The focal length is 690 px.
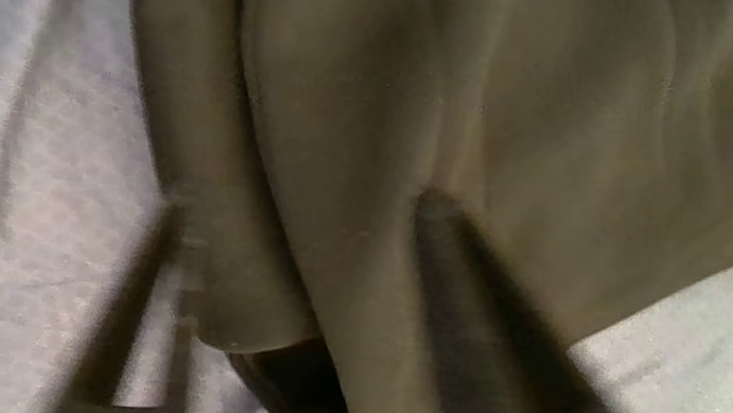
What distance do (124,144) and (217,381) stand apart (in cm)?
11.0

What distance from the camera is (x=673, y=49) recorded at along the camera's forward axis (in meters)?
0.317

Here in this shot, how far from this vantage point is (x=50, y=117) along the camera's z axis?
232mm

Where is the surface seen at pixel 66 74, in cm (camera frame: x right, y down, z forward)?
(-10.7, -4.7, 23.3)

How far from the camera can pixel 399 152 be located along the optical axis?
23.9 centimetres

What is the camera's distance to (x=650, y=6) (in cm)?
30.9

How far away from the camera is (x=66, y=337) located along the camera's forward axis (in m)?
0.253

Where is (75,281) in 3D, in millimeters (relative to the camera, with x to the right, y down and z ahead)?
(-112, 29, 251)

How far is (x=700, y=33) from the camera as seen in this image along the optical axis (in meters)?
0.324

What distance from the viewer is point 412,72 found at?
0.790 ft

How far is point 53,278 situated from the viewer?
24.6 centimetres

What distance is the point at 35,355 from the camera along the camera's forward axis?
0.247 metres

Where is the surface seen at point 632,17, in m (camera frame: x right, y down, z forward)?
(0.107, -0.078, 0.306)
